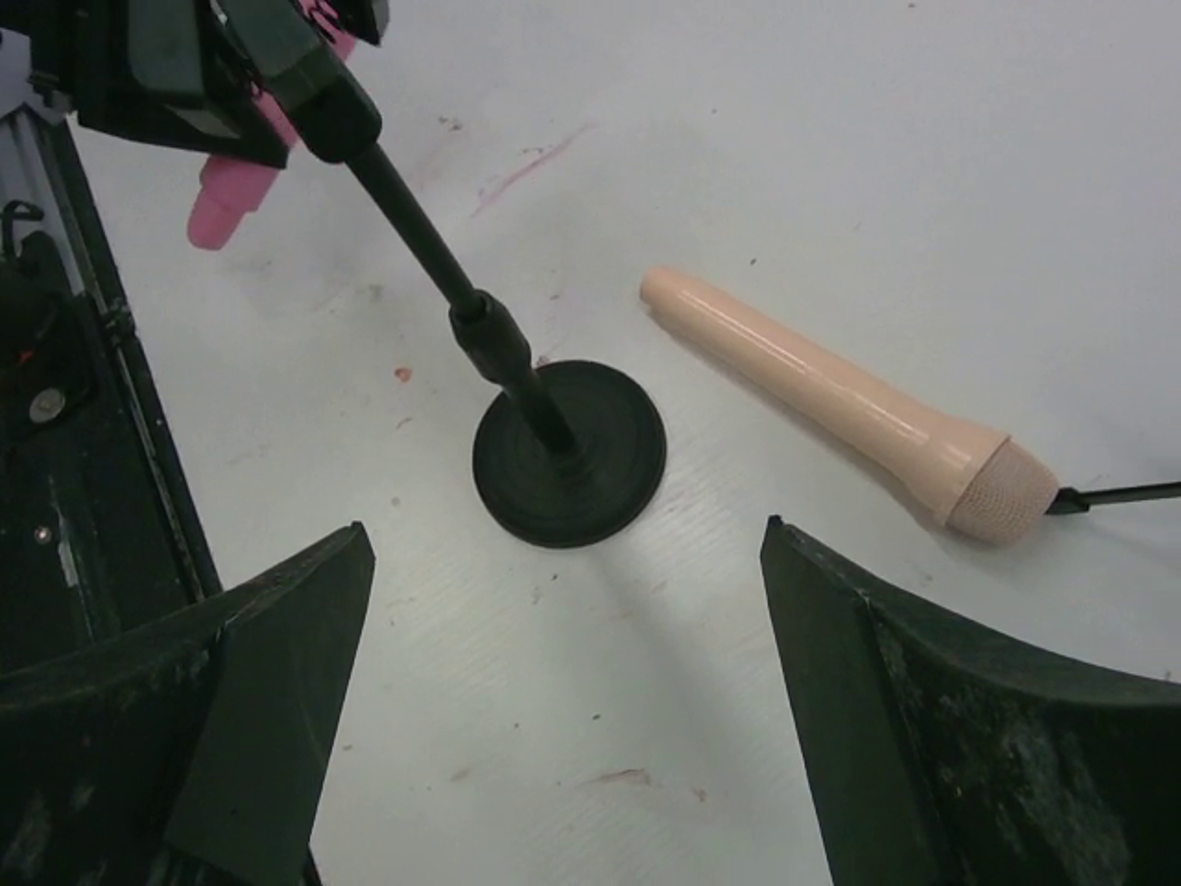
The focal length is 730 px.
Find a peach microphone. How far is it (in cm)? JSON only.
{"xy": [982, 488], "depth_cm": 30.9}
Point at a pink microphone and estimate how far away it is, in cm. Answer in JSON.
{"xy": [235, 185], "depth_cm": 37.8}
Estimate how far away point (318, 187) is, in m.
0.551
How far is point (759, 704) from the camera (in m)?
0.338
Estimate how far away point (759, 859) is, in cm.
31.4
